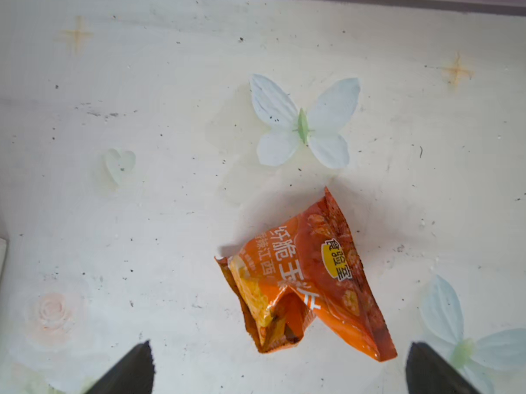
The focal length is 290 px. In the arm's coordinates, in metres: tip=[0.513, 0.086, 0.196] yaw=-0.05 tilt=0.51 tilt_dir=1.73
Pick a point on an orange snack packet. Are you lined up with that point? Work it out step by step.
Orange snack packet: at (306, 278)
Spot straight below the gripper: (294, 278)
Gap right in the image ≈ 0.009 m
Gap up in the image ≈ -0.002 m
Image right, in the arm's axes = (cos(yaw), sin(yaw)) = (cos(-0.05), sin(-0.05)) = (0.999, -0.050)
Image up, in the arm's axes = (-sin(yaw), cos(yaw)) = (0.050, 0.999)
Move = gap right × image right + gap up × image up = 0.009 × (0.999, -0.050) + (-0.002) × (0.050, 0.999) = (0.009, -0.002) m
New position = tip + move = (0.513, 0.086) + (0.009, -0.002) = (0.522, 0.084) m
Length of the move = √(0.009² + (-0.002)²) = 0.009 m
Lined up (within 0.02 m)? 0.009 < 0.02, so yes
